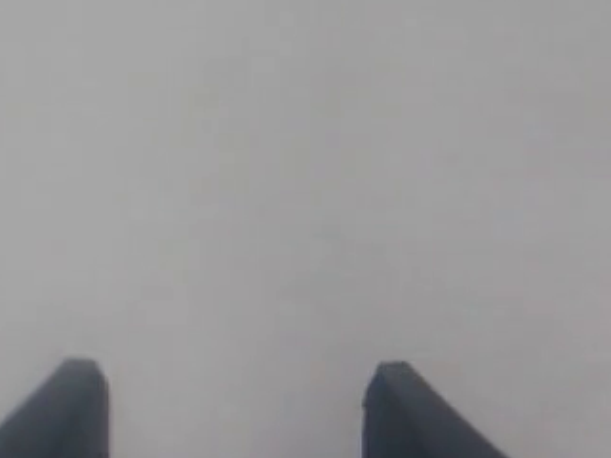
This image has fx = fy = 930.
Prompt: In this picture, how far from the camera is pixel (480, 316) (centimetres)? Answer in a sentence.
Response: Pixel (480, 316) sits about 28.6cm away.

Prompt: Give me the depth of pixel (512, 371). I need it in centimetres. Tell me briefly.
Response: About 28.2cm.

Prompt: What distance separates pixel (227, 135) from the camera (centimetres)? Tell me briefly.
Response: 29.8cm, roughly.

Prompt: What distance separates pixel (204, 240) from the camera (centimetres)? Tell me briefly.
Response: Depth: 28.5cm.

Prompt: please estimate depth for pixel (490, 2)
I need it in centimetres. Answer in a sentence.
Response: It's 32.5cm away.

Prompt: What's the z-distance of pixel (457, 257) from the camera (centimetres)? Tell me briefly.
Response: Approximately 29.2cm.

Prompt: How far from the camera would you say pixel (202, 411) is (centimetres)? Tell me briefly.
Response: Estimated at 26.8cm.

